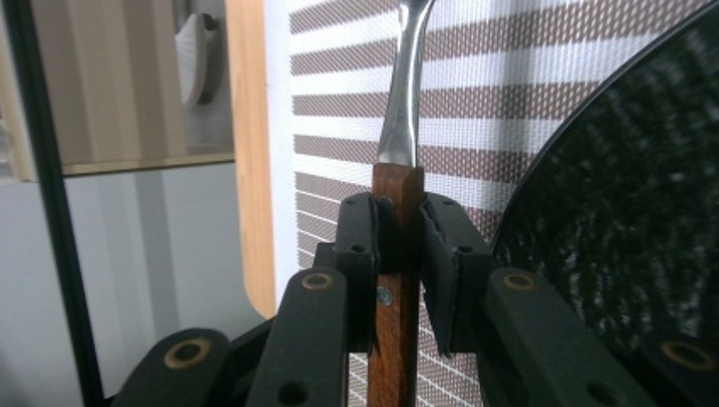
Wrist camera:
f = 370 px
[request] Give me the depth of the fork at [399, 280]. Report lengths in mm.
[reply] 96 millimetres
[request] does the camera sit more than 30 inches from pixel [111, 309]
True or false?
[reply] true
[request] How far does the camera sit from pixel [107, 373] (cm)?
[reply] 109.1 centimetres
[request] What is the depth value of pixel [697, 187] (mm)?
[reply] 85 millimetres
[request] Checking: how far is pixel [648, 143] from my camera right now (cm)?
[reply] 8.7 centimetres
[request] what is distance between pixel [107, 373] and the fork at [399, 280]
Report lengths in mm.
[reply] 1347 millimetres
